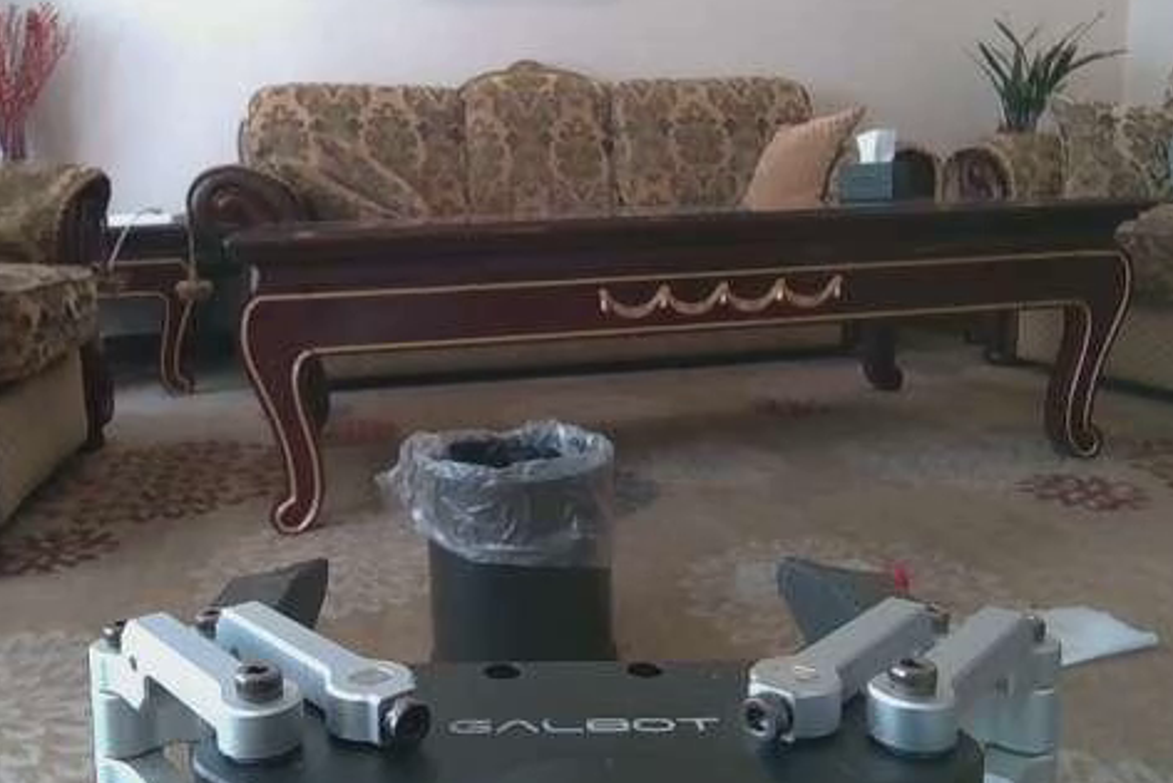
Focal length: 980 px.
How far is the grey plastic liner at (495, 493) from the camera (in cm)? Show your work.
Real size ≈ 25.7 cm
Edge pixels: (391, 493), (612, 493)
Size in pixels = 612 − 391 = 221 px
Depth = focal length × real size ÷ size in pixels = 980 × 25.7 ÷ 221 = 114.0 cm
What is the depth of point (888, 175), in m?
2.112
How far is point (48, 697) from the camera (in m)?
1.152
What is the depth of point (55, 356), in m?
1.822
